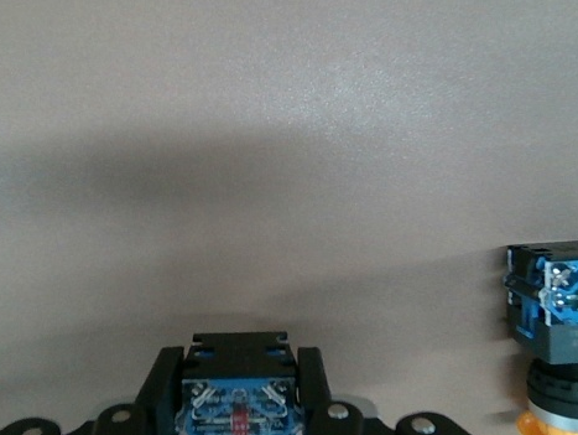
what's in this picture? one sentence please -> a plain greyish surface with soft shadows, a black gripper with a clear blue housing at the bottom edge, and a black and blue device with an orange-yellow part at the right edge.
What's the z-distance of point <72, 151> from the camera in centimeters? -> about 17.7 cm
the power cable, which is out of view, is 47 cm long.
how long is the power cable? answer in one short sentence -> the power cable is 47 cm long.
Estimate depth: the point at <240, 410>. (in centimeters) -> about 13.8 cm
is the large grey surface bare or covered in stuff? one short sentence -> it's mostly bare.
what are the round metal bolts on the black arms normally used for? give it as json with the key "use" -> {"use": "fastening parts together"}
Find the distance between point <350, 400> and the camera. (in centimeters) -> about 20.0 cm
How far off is point <162, 170> from whoever took this picture in centimeters? -> about 18.0 cm
